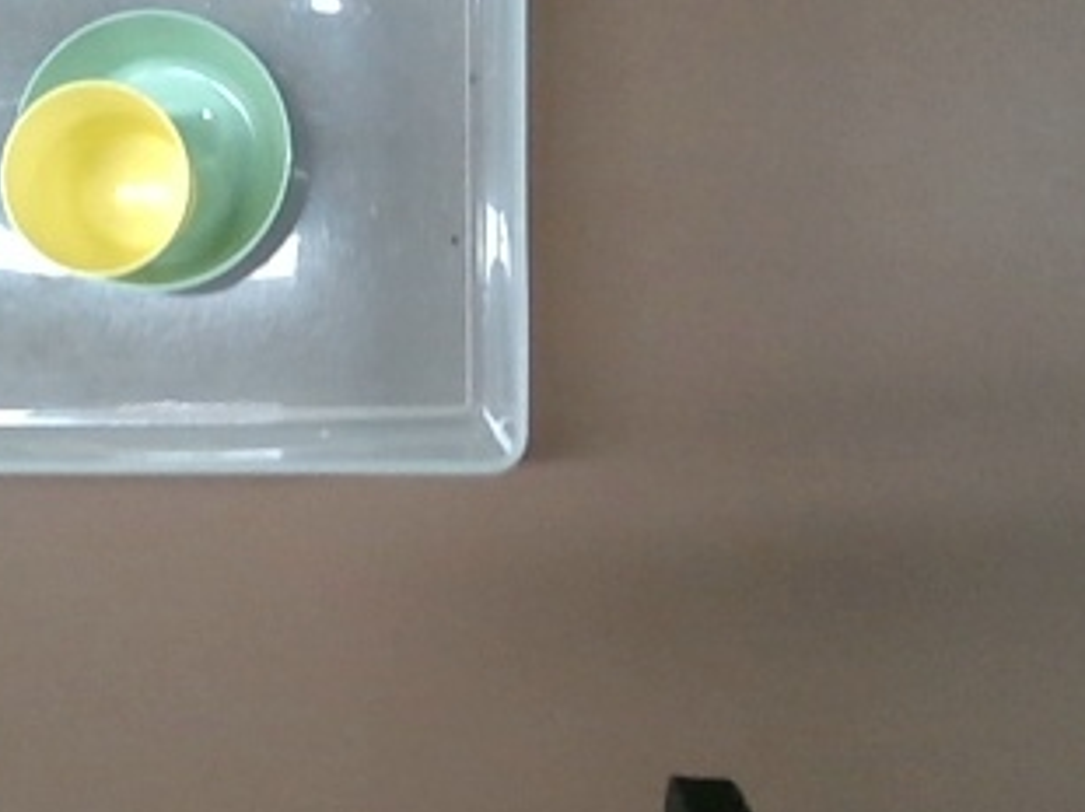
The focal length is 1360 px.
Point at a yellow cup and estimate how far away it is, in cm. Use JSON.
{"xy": [96, 173], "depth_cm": 56.4}
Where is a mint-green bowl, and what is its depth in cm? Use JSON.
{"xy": [180, 61], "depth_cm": 62.0}
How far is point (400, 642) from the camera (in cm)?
62.7
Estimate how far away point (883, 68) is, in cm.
61.4
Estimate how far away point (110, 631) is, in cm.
63.1
